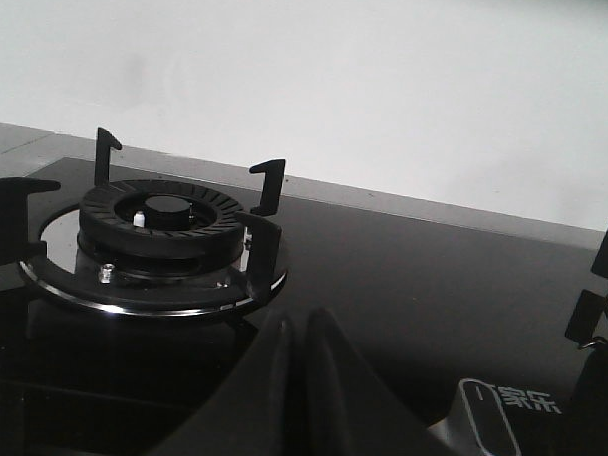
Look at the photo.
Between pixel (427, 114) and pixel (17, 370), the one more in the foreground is pixel (17, 370).
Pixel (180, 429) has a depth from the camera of 0.066 metres.
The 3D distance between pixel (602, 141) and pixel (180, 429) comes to 0.656 metres.
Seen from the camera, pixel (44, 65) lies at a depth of 0.561 metres.
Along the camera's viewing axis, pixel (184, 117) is 0.583 metres out.
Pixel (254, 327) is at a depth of 0.287 metres.
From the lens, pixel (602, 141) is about 0.590 metres away.
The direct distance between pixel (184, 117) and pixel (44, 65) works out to 0.167 metres.
